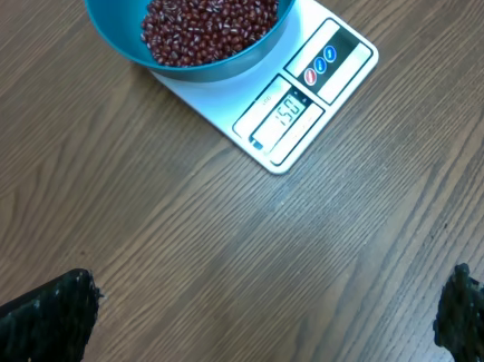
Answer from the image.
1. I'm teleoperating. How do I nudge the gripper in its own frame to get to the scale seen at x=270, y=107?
Left by 0.3 cm, down by 2.7 cm and forward by 24.4 cm.
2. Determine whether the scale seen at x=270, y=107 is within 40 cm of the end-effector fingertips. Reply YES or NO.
YES.
